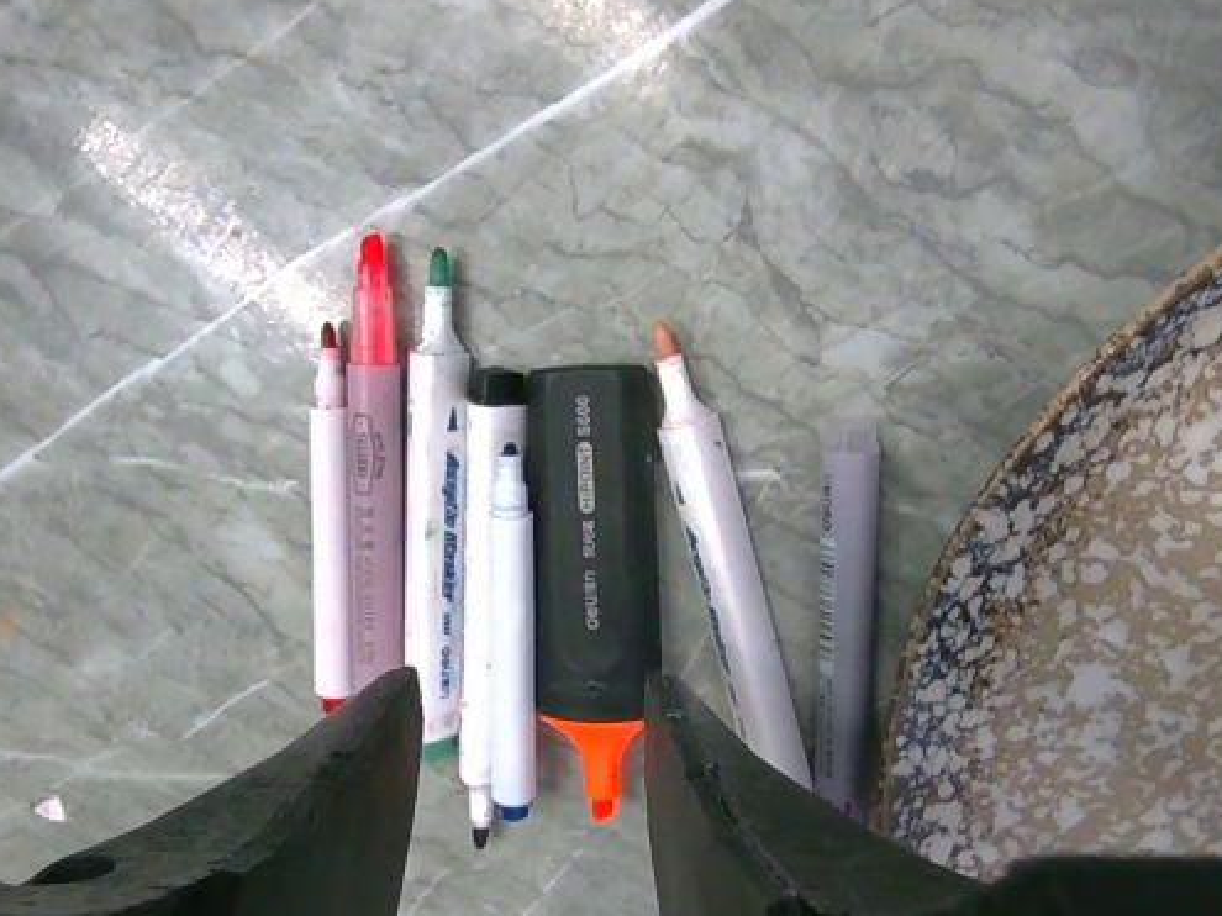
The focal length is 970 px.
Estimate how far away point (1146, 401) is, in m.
0.169
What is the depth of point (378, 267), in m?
0.195
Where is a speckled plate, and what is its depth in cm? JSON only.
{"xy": [1126, 616], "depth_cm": 18.6}
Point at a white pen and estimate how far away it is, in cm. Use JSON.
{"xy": [440, 364], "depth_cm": 19.6}
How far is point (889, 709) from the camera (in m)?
0.187
